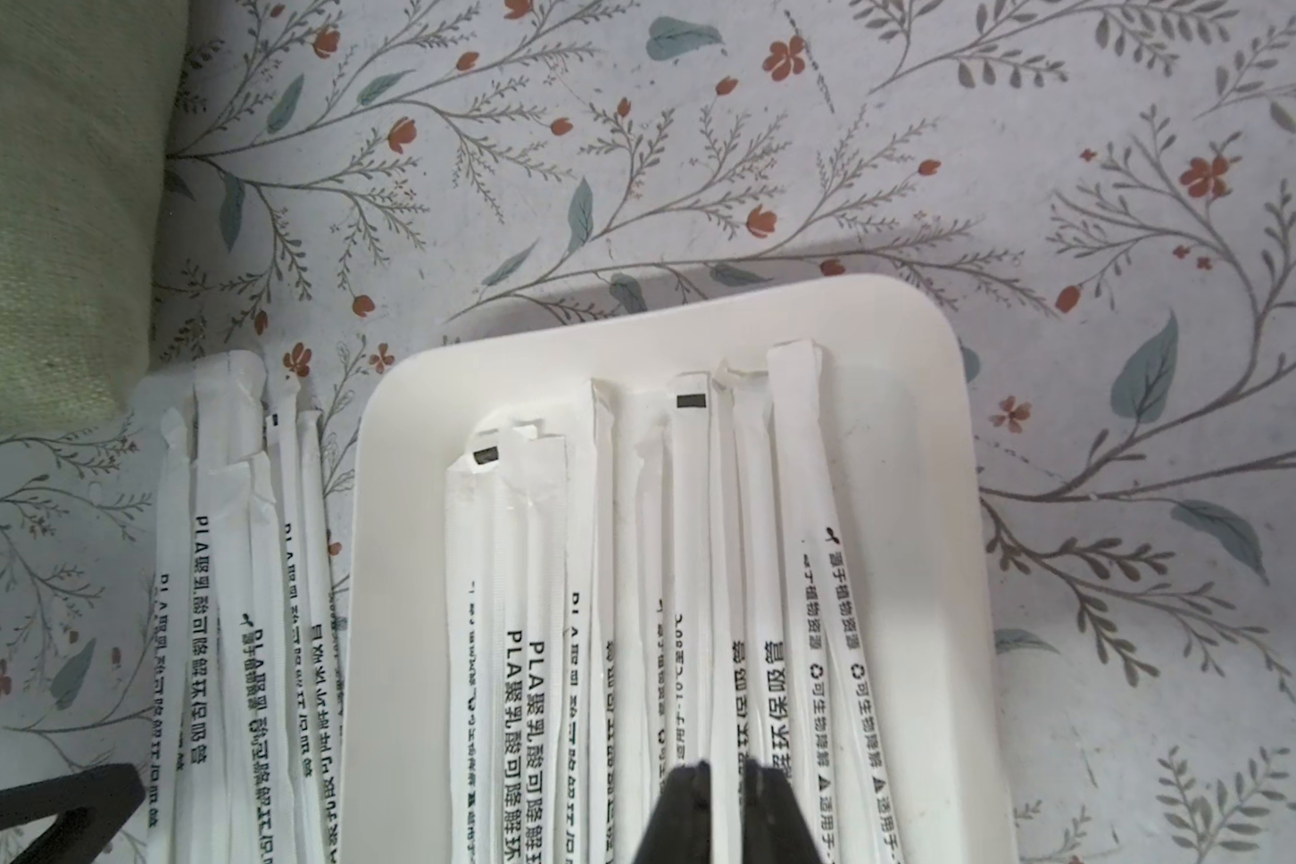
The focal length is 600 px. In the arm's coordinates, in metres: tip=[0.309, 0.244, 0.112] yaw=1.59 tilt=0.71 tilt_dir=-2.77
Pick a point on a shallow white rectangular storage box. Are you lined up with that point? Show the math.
Shallow white rectangular storage box: at (894, 402)
Where the gripper would land if lowered straight down: (815, 704)
Gap right in the image ≈ 0.029 m
Gap up in the image ≈ 0.087 m
Image right, in the arm's axes = (cos(yaw), sin(yaw)) = (cos(1.59), sin(1.59)) = (-0.019, 1.000)
Image up, in the arm's axes = (-sin(yaw), cos(yaw)) = (-1.000, -0.019)
Move = gap right · image right + gap up · image up = 0.029 · (-0.019, 1.000) + 0.087 · (-1.000, -0.019) = (-0.088, 0.027) m
Target = tip + move = (0.309, 0.244) + (-0.088, 0.027) = (0.221, 0.271) m
Distance to move = √((-0.088)² + 0.027²) = 0.092 m
Lined up (within 0.02 m)? 0.092 ≥ 0.02, so no
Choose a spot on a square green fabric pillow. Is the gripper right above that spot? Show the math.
Square green fabric pillow: at (31, 34)
Where the gripper would land if lowered straight down: (815, 704)
Gap right in the image ≈ -0.253 m
Gap up in the image ≈ 0.208 m
Image right, in the arm's axes = (cos(yaw), sin(yaw)) = (cos(1.59), sin(1.59)) = (-0.019, 1.000)
Image up, in the arm's axes = (-sin(yaw), cos(yaw)) = (-1.000, -0.019)
Move = gap right · image right + gap up · image up = -0.253 · (-0.019, 1.000) + 0.208 · (-1.000, -0.019) = (-0.203, -0.257) m
Target = tip + move = (0.309, 0.244) + (-0.203, -0.257) = (0.106, -0.013) m
Distance to move = √((-0.203)² + (-0.257)²) = 0.328 m
Lined up (within 0.02 m)? 0.328 ≥ 0.02, so no
